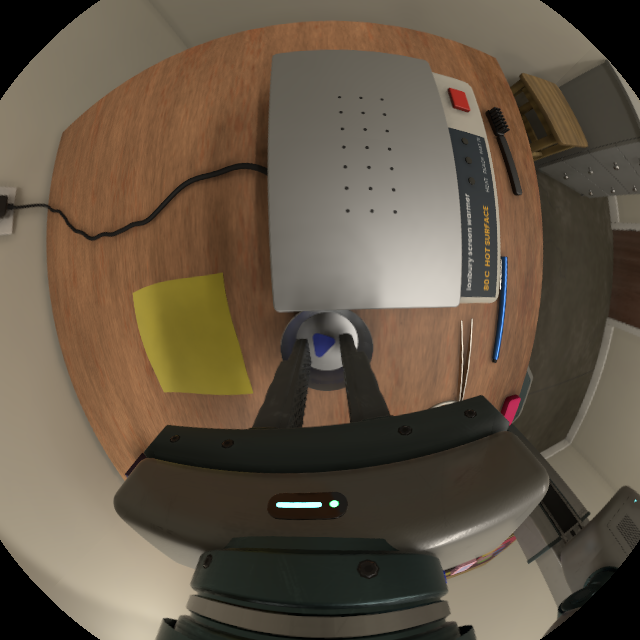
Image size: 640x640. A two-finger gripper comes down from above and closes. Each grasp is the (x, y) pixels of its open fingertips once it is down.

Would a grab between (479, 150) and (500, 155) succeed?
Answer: No

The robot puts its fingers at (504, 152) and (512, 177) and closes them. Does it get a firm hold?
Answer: No

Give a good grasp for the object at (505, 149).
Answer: [[482, 132], [513, 133]]

